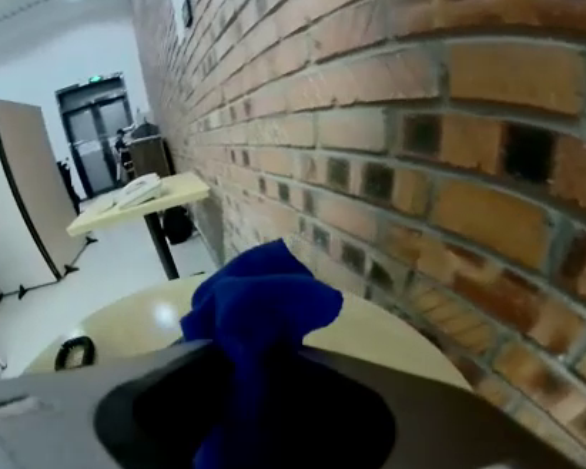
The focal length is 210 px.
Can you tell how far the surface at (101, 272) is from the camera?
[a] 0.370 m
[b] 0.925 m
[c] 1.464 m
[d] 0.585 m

c

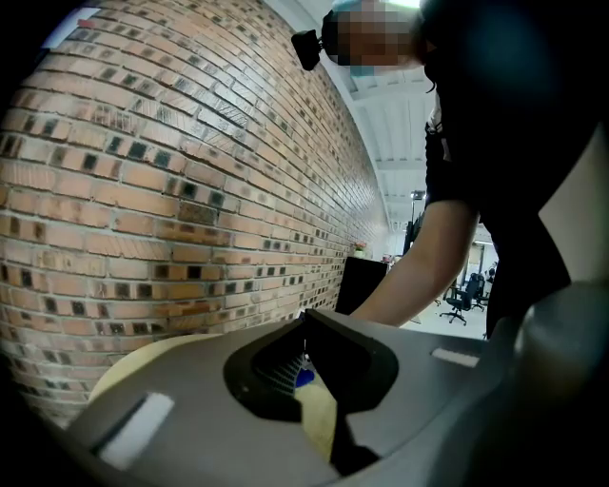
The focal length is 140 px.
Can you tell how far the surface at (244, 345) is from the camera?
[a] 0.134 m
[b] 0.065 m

b

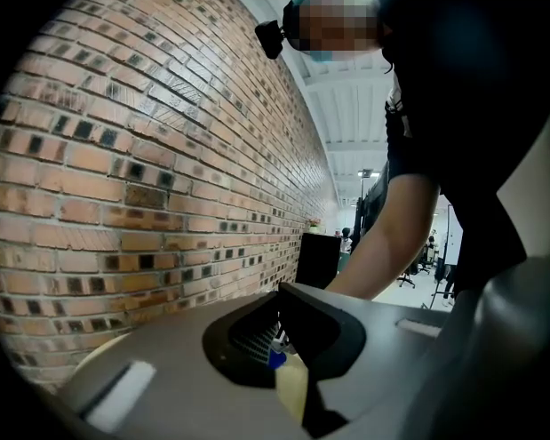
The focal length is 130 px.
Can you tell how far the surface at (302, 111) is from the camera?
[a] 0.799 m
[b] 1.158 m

b

